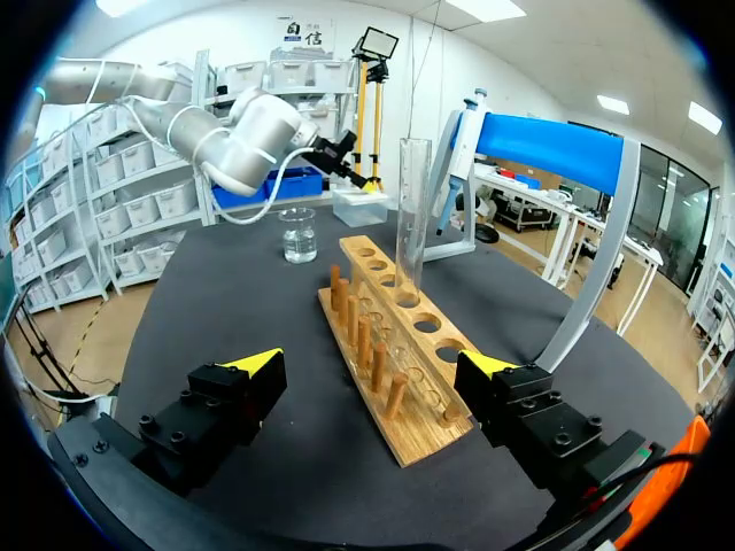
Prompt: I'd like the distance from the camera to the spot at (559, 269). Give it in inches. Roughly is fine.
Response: roughly 56 inches

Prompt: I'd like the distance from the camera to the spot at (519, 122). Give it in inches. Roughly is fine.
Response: roughly 9 inches

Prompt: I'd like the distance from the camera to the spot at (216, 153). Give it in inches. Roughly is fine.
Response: roughly 12 inches

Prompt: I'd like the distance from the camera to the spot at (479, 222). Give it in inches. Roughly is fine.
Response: roughly 85 inches

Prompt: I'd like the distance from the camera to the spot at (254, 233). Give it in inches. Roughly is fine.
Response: roughly 21 inches

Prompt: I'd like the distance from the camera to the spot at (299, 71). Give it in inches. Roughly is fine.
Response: roughly 49 inches

